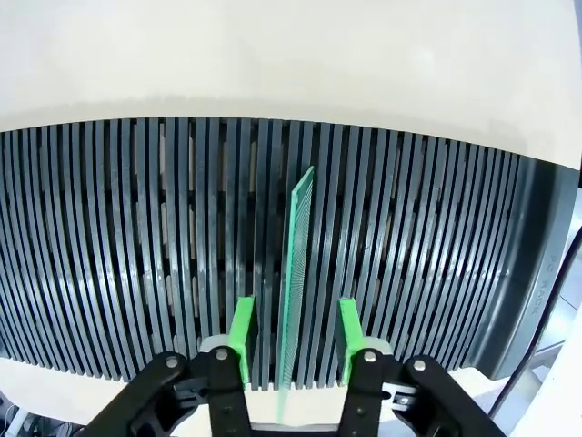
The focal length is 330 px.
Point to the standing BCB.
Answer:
(298, 236)

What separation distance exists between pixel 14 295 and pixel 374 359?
0.774 ft

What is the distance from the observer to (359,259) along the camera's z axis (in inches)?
7.64

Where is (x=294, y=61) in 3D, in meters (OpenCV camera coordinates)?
(0.002, -0.094, 0.167)

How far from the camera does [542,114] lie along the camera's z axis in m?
0.195

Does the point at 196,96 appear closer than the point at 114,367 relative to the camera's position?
Yes

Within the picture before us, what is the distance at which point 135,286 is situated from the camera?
178 mm

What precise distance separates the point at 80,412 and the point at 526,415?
0.607m

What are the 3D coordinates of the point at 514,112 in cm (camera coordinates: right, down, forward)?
(16.7, -8.6, 19.2)

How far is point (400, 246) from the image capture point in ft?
0.625

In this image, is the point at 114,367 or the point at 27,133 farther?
the point at 114,367

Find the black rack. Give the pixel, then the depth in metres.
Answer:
[137,228], 0.172 metres

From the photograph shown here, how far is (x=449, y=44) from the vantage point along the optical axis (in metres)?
0.172

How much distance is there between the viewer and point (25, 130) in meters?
0.138

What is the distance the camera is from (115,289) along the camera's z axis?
17.7 cm

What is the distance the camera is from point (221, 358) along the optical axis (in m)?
0.100

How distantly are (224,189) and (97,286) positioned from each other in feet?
0.341

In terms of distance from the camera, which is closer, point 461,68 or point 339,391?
point 461,68

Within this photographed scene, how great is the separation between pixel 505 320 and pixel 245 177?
0.219 m
